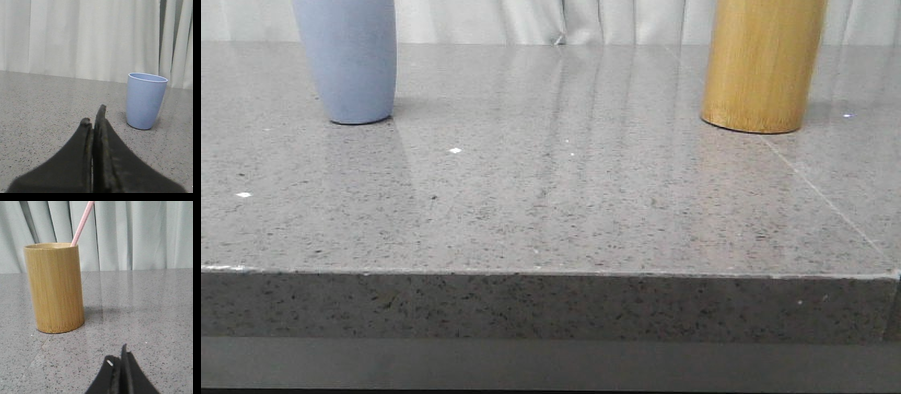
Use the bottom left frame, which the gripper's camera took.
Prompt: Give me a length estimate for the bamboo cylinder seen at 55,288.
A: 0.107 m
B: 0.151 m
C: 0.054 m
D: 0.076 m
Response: B

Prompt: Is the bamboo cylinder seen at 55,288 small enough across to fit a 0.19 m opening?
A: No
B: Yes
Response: B

